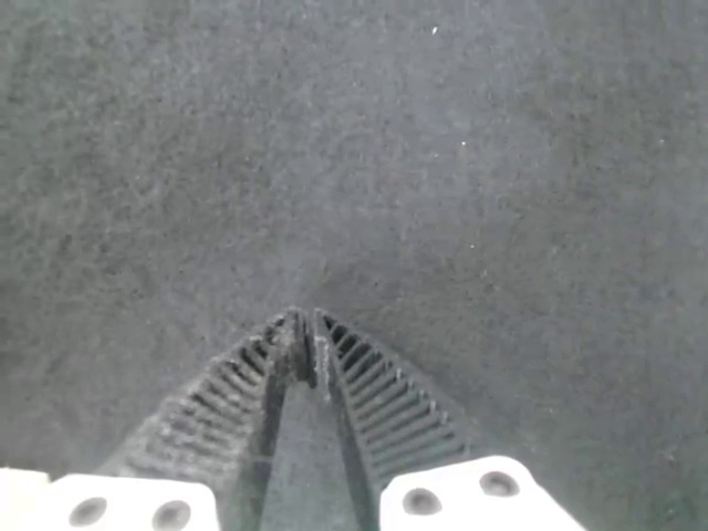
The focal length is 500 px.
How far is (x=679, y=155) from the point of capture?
0.450 ft

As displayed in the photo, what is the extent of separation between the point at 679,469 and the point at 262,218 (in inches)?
5.31

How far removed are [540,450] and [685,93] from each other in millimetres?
105

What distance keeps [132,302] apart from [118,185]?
31 millimetres

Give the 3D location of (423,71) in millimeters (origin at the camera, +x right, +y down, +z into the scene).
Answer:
(20, -49, 133)

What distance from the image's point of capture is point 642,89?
136 mm

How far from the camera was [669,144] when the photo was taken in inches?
5.39

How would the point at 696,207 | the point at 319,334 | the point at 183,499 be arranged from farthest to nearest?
the point at 696,207, the point at 319,334, the point at 183,499

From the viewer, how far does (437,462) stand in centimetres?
8.1

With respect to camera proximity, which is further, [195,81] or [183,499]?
[195,81]

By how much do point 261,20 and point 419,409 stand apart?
104 mm

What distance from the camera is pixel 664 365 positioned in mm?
139

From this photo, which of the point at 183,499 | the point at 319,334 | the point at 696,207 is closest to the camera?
the point at 183,499

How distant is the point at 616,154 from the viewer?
136 millimetres

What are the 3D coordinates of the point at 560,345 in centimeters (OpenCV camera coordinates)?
(5.8, 2.4, 13.7)

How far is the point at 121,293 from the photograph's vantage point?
0.13 m

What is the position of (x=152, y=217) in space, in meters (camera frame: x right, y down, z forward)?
(-0.051, -0.010, 0.131)

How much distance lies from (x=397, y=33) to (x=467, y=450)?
0.340 feet

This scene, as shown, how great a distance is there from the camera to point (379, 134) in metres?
0.13

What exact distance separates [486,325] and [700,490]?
78mm

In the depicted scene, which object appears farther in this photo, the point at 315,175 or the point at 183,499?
the point at 315,175

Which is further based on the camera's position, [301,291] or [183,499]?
[301,291]

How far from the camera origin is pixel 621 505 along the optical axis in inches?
5.49
